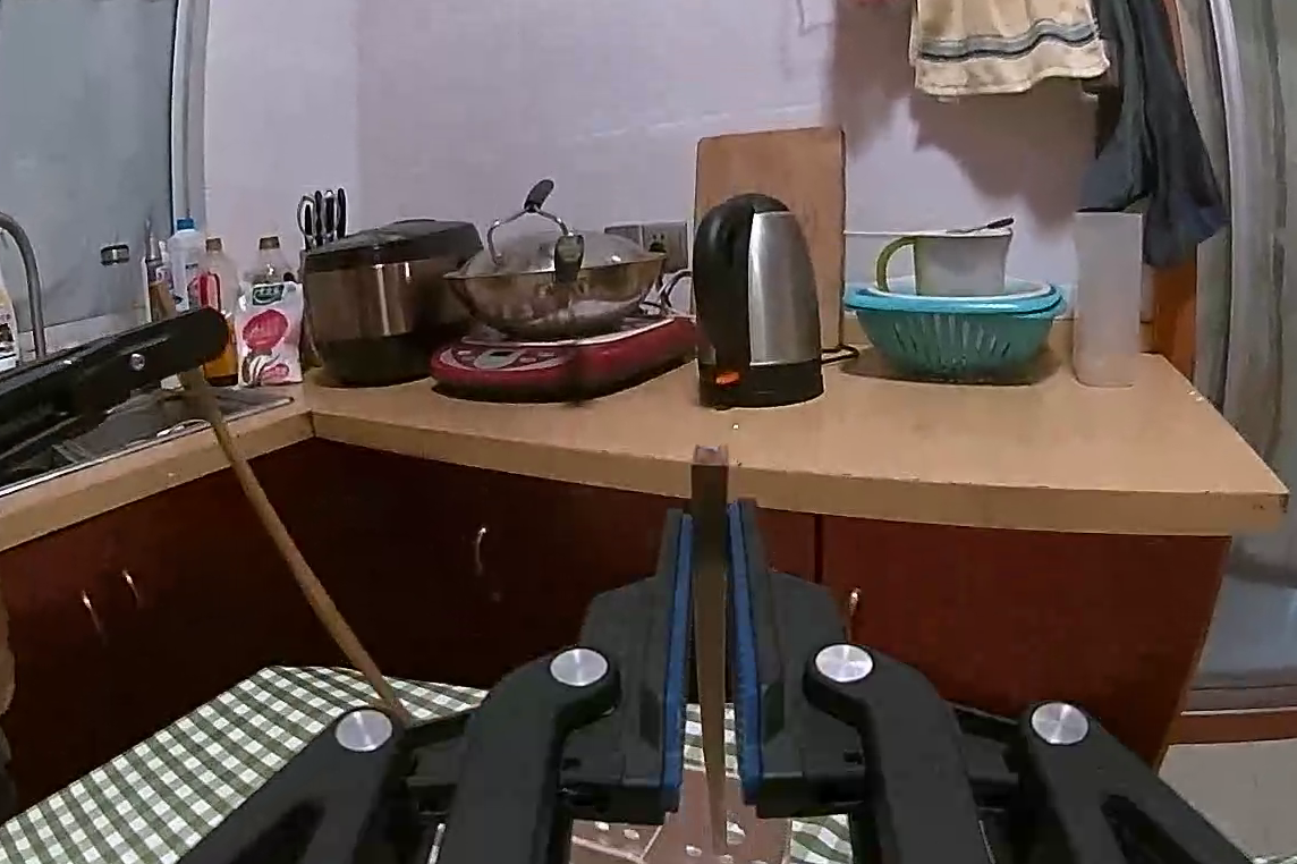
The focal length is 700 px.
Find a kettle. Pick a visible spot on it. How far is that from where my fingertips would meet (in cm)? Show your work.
Where the fingertips would meet: pixel (712, 547), depth ≈ 12.9 cm
Kettle: pixel (755, 274), depth ≈ 75.1 cm
Ahead = object depth − fingertip depth = 75.1 − 12.9 = 62.2 cm
Right of the fingertips ≈ 5.2 cm
Down from the fingertips ≈ -12.4 cm
Total distance = √(ahead² + right² + down²) = √(62.2² + 5.2² + (-12.4)²) = 63.6 cm
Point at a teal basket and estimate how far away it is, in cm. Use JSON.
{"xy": [925, 336], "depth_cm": 81.6}
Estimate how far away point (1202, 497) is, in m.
0.43
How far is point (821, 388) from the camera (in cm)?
81.4
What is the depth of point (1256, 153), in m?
0.99
